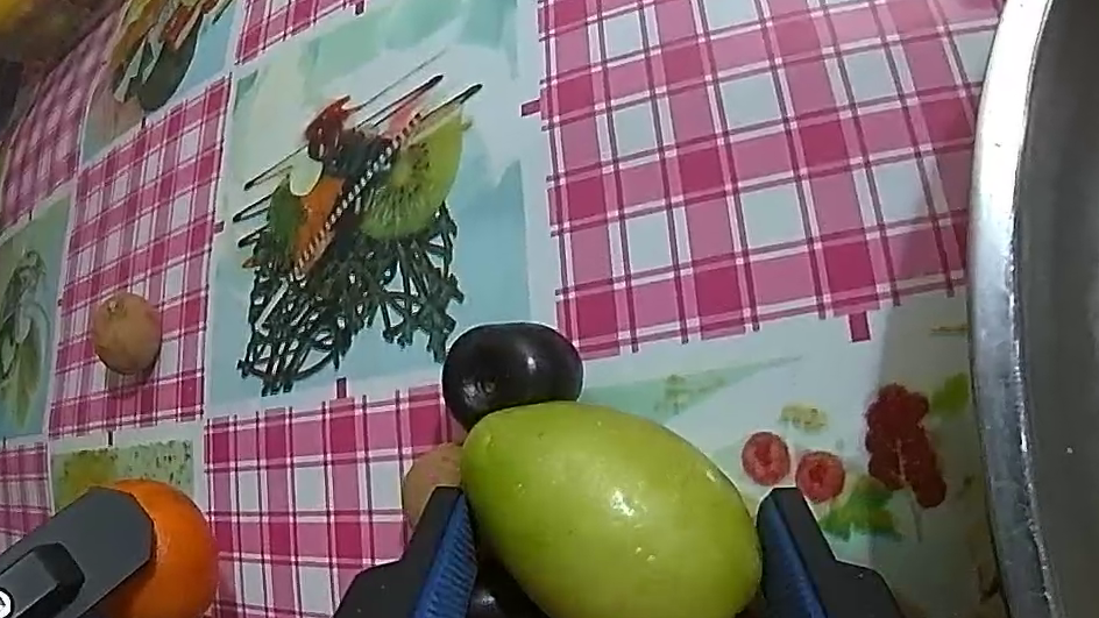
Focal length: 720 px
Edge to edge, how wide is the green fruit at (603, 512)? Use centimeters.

Roughly 3.5cm

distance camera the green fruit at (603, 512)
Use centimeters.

Roughly 10.1cm

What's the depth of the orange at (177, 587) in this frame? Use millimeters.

Roughly 120mm

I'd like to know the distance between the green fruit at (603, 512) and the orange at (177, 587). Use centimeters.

Roughly 9.4cm

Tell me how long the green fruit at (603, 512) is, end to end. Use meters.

Roughly 0.051m

